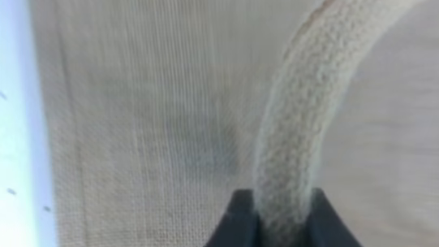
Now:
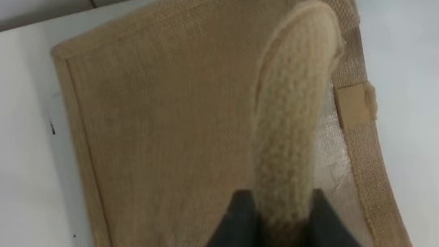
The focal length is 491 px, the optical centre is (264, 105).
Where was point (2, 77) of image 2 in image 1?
out of view
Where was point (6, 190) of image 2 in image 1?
out of view
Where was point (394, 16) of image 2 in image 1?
out of view
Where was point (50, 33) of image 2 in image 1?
out of view
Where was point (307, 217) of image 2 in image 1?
on the gripper
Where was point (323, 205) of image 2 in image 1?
on the gripper
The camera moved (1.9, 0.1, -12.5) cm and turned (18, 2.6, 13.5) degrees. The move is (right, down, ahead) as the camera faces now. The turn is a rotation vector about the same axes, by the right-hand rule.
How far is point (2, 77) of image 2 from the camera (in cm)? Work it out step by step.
In image 1: out of view, so can't triangulate
Depth by eye ≈ 39.4 cm
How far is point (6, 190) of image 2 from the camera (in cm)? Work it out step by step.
In image 1: out of view, so can't triangulate
Depth by eye ≈ 37.6 cm
